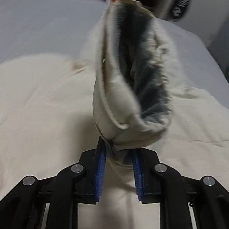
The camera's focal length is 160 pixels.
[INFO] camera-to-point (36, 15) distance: 44 centimeters
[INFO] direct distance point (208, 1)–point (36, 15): 209 centimeters
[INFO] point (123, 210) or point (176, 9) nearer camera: point (123, 210)
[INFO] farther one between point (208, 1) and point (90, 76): point (208, 1)
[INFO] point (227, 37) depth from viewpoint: 152 centimeters
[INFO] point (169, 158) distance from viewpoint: 23 centimeters
